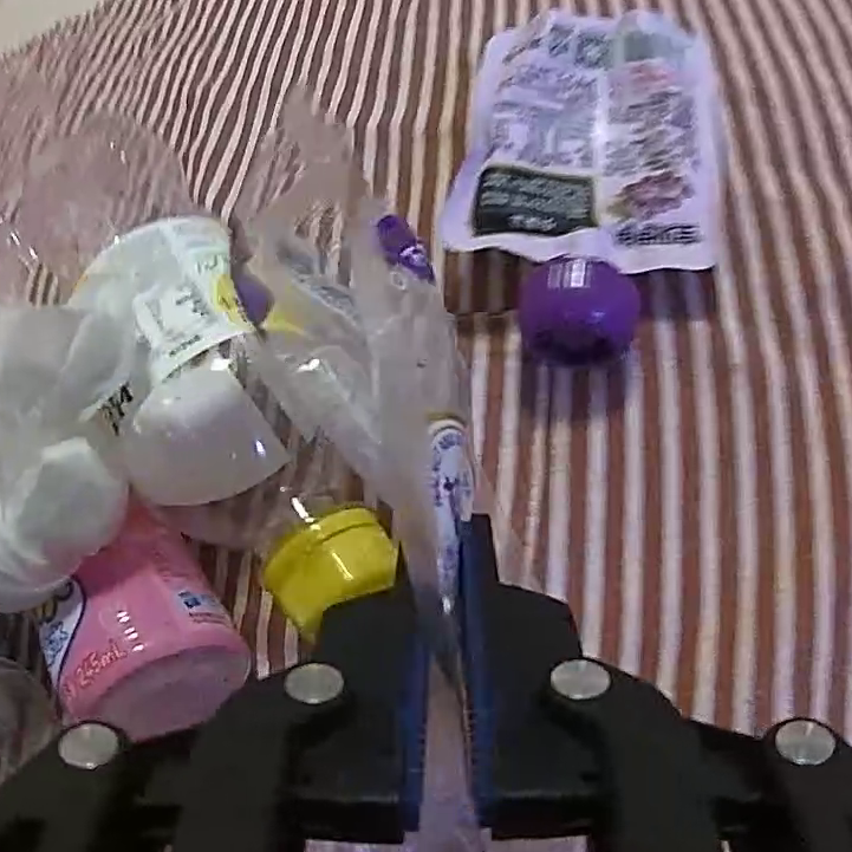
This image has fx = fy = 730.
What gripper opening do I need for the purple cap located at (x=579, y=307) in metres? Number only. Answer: 0.032
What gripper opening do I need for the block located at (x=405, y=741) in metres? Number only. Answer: not in view
